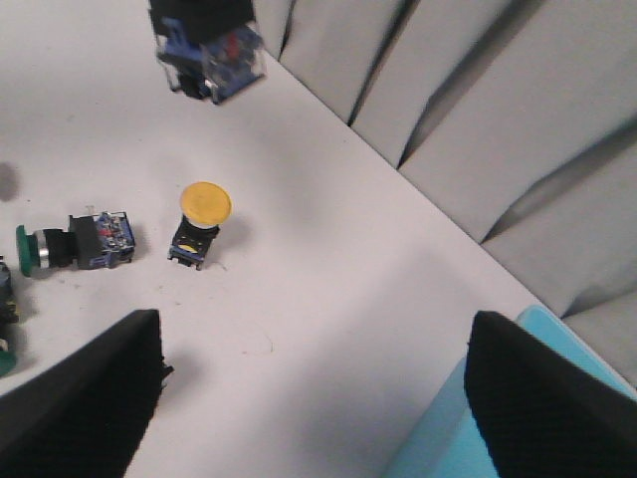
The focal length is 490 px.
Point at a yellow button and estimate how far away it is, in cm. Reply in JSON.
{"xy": [206, 204], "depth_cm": 36.1}
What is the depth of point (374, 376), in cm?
42.6
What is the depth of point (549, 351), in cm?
9.5
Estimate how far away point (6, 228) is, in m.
0.38
